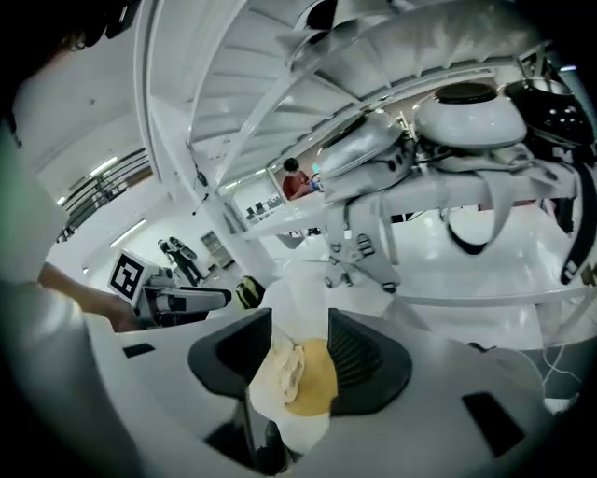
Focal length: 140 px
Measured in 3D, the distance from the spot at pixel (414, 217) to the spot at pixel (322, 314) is eight hundred seventy-eight millimetres.
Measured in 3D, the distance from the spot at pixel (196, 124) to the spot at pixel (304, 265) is one thousand seventy-five millimetres.
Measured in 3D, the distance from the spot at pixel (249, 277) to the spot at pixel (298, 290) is seven hundred thirty-seven millimetres.
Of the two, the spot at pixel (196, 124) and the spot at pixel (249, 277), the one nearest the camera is the spot at pixel (196, 124).
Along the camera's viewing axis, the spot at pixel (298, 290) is six hundred three millimetres out.
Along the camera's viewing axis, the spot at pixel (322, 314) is five hundred thirty-two millimetres out.
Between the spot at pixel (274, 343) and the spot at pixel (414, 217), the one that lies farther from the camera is the spot at pixel (414, 217).
